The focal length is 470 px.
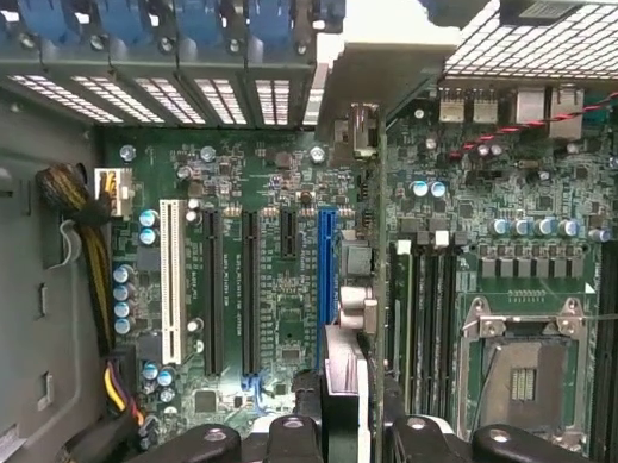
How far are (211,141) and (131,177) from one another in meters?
0.05

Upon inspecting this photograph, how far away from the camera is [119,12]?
12.9cm

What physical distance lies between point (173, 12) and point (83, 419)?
0.19 meters

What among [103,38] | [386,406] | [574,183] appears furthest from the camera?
[574,183]

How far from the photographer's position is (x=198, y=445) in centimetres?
9.6

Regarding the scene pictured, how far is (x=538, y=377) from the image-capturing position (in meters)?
0.26

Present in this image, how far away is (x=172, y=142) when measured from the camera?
0.25 m

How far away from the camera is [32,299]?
0.19 meters

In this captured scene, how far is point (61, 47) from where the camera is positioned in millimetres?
141

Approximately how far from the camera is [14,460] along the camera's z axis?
6.74 inches

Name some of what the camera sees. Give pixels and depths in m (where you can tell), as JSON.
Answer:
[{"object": "gpu", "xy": [349, 354], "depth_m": 0.134}, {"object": "metal end bracket", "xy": [357, 132]}]

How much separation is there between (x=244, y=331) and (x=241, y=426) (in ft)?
0.18

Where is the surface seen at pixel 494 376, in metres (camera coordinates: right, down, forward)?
(0.107, 0.083, 0.262)

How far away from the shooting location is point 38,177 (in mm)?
184

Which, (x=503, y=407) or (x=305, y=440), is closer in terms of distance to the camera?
(x=305, y=440)

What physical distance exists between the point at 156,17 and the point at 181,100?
0.174ft

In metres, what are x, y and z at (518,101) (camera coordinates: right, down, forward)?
(0.103, -0.064, 0.230)

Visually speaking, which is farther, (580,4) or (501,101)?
(501,101)
